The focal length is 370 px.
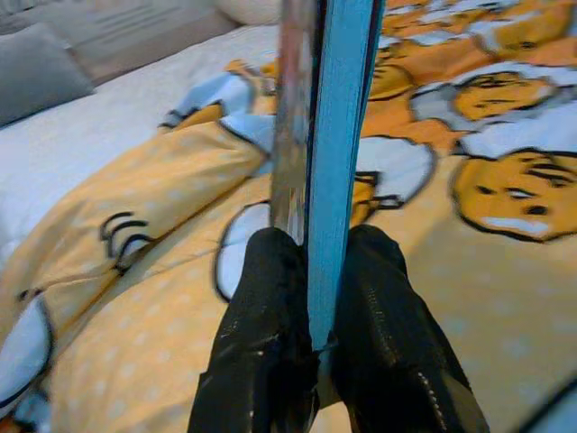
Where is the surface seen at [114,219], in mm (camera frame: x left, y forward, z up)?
(159, 335, -5)

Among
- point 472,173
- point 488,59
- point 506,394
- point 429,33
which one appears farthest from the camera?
point 429,33

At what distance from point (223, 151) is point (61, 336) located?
0.750 feet

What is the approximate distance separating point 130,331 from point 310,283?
26.6 centimetres

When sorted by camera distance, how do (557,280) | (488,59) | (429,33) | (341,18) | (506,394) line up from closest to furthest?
1. (341,18)
2. (506,394)
3. (557,280)
4. (488,59)
5. (429,33)

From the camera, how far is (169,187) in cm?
36.1

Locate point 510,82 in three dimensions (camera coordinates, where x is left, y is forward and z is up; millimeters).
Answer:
(-277, 454, 164)

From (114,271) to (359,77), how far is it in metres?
0.32

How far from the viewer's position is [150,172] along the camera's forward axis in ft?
1.27

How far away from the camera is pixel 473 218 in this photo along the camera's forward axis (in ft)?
0.90

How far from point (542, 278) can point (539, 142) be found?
167 millimetres

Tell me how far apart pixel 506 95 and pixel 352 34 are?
1.487 feet

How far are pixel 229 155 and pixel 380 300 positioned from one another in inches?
13.82

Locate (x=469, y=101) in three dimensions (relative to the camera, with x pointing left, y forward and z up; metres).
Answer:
(-0.219, 0.442, 0.136)

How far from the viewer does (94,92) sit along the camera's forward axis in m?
1.16

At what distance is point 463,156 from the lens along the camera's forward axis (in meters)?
0.34

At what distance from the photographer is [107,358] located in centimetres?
28.0

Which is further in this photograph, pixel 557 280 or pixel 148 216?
pixel 148 216

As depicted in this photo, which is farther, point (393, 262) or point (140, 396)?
point (140, 396)

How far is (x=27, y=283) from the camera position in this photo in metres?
0.35

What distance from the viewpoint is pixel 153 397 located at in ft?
0.79

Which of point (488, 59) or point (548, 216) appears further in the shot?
point (488, 59)

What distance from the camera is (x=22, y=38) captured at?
1.05 metres
